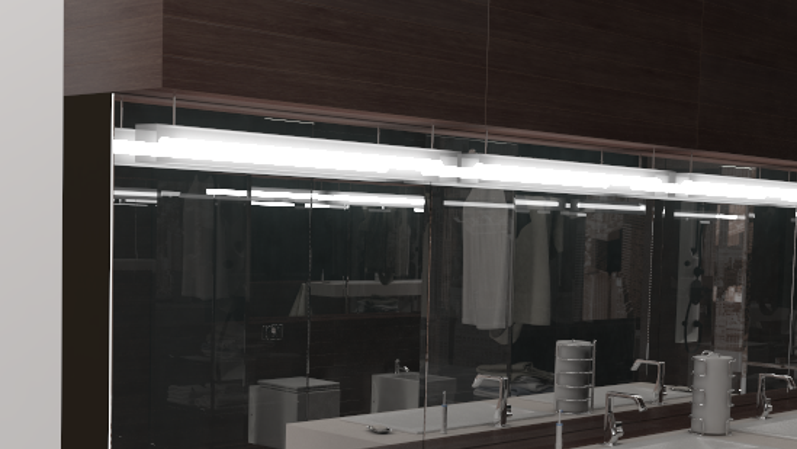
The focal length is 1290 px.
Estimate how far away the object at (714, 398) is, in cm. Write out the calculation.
Endpoints: (713, 351), (708, 434)
Physical size ≈ 27.0 cm
Apparent size = √((713 - 708)² + (434 - 351)²) = 83 px
Depth = focal length · physical size / apparent size = 1290 · 27.0 / 83 = 419.6 cm
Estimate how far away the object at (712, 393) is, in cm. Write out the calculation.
Endpoints: (714, 352), (708, 435)
Physical size ≈ 27.2 cm
Apparent size = √((714 - 708)² + (435 - 352)²) = 83 px
Depth = focal length · physical size / apparent size = 1290 · 27.2 / 83 = 422.7 cm
